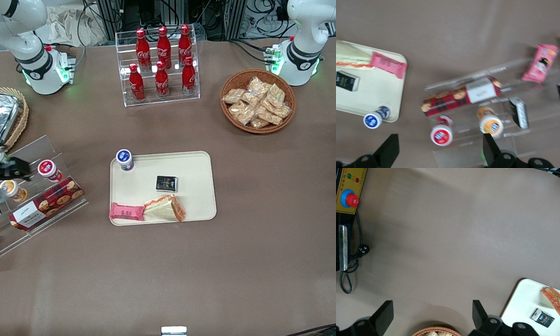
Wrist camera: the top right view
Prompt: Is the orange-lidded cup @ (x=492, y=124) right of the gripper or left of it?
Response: Should be right.

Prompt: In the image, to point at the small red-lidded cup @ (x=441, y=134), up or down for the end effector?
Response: Move down in the image.

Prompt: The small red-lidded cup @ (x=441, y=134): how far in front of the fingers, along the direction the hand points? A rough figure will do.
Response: Approx. 21 centimetres.

